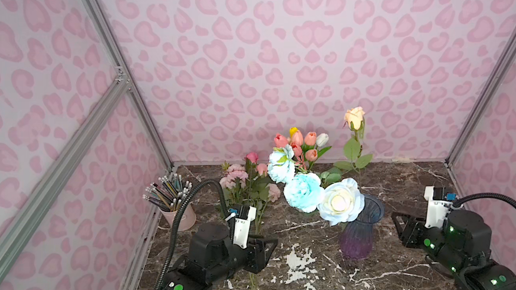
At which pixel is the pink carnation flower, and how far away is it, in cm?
(237, 171), 107.9 cm
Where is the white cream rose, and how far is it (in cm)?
(341, 203), 55.3 cm
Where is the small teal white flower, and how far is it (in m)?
(281, 165), 0.524 m
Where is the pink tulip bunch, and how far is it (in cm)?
(307, 149), 83.3 cm
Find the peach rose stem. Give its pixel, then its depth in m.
(354, 117), 0.739 m
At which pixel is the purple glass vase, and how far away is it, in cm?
(358, 249), 95.7 cm
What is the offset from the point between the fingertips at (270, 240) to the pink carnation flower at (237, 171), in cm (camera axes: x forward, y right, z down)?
35.2, -14.9, -18.8
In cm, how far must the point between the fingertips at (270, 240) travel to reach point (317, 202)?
21.4
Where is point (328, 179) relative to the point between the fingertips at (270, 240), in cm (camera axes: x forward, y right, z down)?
-12.0, 12.9, -14.6
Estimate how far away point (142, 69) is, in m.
0.96
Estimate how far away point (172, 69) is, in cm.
96.3
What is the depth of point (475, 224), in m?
0.52
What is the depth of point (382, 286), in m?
0.90
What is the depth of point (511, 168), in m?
0.96
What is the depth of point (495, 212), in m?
1.04
